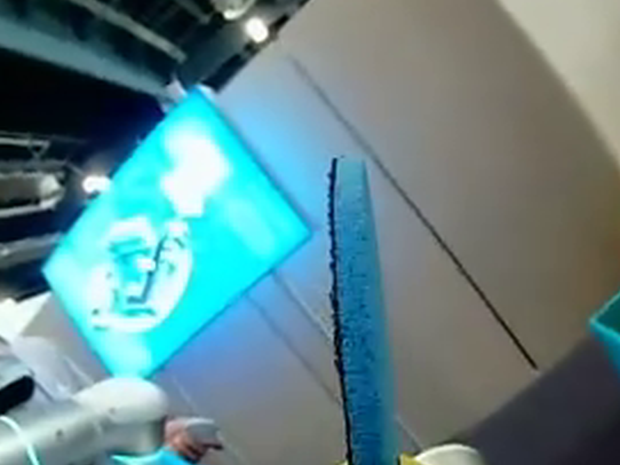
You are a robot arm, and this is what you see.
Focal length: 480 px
camera-to-point (497,230) distance	1.6 m
depth of point (232,381)	2.1 m
depth of point (147,305)	1.7 m
sensor-to-point (525,21) distance	1.3 m
lens-to-point (51,257) distance	1.8 m
range point (394,248) to point (497,230)	0.4 m
